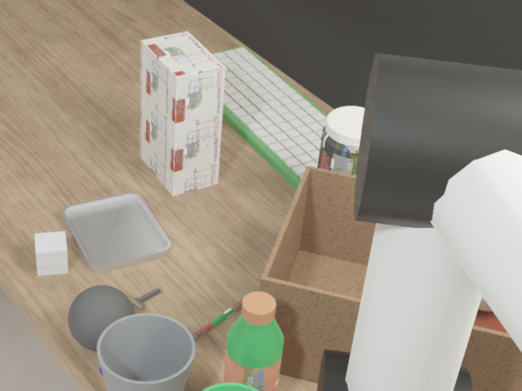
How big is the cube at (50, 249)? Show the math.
Physical span: about 4.6 cm
Endpoints: (49, 232), (53, 273)
Apparent span = sqrt((53 - 49)^2 + (273 - 232)^2) = 41 px
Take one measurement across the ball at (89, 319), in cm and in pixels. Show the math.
Physical span: about 6.3 cm
Endpoints: (73, 336), (119, 291)
Apparent span = sqrt((119 - 73)^2 + (336 - 291)^2) = 64 px
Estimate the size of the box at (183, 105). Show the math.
Physical span: about 19.8 cm
Endpoints: (183, 32), (183, 193)
Apparent span = 193 - 32 = 161 px
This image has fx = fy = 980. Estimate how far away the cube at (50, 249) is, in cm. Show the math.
Distance = focal length * physical span / apparent span = 980 * 4.6 / 41 = 110.0 cm
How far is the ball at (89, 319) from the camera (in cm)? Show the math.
Distance = focal length * physical span / apparent span = 980 * 6.3 / 64 = 96.5 cm
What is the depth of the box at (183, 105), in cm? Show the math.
Distance = focal length * physical span / apparent span = 980 * 19.8 / 161 = 120.5 cm
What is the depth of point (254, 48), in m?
1.770
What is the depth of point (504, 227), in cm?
53.5
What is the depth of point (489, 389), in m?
0.931
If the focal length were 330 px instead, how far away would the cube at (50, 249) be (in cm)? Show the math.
Distance = focal length * physical span / apparent span = 330 * 4.6 / 41 = 37.0 cm
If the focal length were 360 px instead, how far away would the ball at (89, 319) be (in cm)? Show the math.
Distance = focal length * physical span / apparent span = 360 * 6.3 / 64 = 35.4 cm
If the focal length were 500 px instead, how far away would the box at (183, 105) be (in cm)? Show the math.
Distance = focal length * physical span / apparent span = 500 * 19.8 / 161 = 61.5 cm
